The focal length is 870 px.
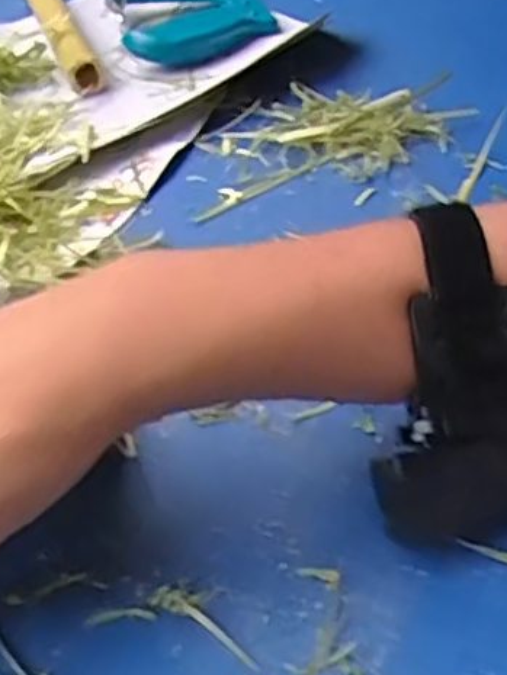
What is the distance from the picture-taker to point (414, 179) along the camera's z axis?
455mm

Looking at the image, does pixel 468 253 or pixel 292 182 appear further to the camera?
pixel 292 182

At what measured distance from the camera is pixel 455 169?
0.462 m

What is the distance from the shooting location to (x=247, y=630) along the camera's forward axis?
28.8 cm

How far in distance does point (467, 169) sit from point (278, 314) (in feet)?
0.803

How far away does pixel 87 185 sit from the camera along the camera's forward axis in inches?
18.45

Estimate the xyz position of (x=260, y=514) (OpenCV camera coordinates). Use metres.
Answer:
(0.003, 0.063, 0.319)

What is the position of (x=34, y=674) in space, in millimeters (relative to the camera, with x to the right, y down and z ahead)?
(-67, 103, 286)

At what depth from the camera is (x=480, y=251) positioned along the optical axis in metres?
0.266

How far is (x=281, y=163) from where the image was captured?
474mm

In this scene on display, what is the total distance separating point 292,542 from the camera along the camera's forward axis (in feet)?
1.015

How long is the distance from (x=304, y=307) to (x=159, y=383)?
0.156ft

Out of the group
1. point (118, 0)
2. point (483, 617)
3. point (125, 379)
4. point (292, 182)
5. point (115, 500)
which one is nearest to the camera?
point (125, 379)

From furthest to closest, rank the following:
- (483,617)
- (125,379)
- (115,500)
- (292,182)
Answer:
(292,182) → (115,500) → (483,617) → (125,379)

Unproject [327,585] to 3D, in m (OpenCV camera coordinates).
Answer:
(0.025, 0.082, 0.296)

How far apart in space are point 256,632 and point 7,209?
252mm

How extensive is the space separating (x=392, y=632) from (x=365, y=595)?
1.5cm

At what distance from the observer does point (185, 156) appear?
1.603 ft

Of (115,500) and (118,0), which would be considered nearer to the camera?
(115,500)

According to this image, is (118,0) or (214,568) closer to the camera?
(214,568)

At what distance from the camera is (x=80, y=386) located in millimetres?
253

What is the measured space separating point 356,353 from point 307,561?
8.0 centimetres

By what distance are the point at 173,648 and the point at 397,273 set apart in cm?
13.7
